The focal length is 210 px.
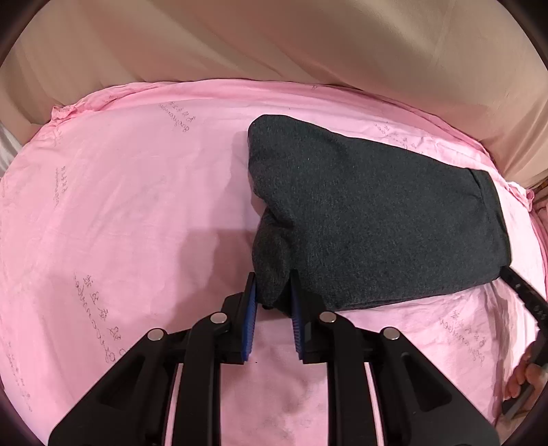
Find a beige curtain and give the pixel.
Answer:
[274,41]

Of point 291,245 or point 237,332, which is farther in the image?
point 291,245

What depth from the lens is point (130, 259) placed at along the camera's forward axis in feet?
0.501

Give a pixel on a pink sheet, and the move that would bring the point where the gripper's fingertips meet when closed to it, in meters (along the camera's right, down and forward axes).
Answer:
(130, 205), offset (-0.144, -0.054, 0.050)

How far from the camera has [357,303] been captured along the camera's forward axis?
133 millimetres

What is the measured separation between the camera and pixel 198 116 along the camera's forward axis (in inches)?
10.41

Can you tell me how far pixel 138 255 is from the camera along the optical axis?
0.155m

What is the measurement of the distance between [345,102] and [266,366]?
0.362m

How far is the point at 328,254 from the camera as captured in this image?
0.141 metres

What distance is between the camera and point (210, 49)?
0.218 meters

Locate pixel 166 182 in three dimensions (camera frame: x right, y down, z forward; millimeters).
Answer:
(-110, -44, 199)

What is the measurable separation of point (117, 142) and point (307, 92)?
30.1cm

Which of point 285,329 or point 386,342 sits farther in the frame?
point 285,329

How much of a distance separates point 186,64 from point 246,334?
1.185 feet

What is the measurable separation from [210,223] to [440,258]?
0.708ft

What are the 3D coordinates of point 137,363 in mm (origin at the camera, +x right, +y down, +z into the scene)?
(-48, 49, 51)

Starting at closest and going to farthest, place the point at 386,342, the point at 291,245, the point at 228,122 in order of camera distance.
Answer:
the point at 386,342 < the point at 291,245 < the point at 228,122

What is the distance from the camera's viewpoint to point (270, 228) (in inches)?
5.76

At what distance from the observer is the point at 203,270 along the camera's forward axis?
0.512 ft
